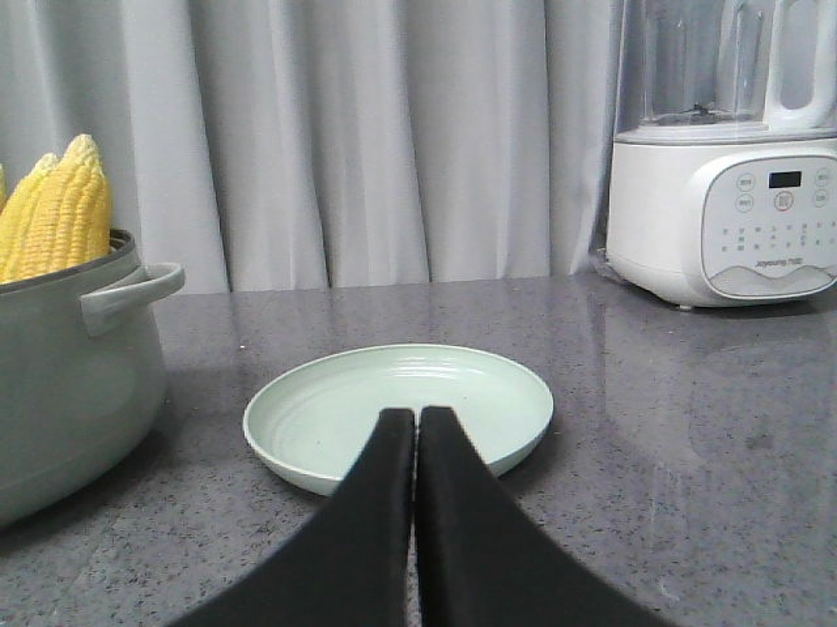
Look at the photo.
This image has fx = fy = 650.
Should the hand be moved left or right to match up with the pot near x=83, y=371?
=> Left
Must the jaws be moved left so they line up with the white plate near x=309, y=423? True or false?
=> True
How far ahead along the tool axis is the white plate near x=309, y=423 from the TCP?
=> Approx. 10.8 inches
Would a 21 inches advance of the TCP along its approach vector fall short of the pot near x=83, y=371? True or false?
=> False
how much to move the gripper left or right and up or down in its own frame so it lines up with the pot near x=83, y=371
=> Left by 7.0 inches, down by 3.7 inches
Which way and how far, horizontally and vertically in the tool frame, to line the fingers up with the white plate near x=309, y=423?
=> Left by 2.8 inches, down by 6.5 inches
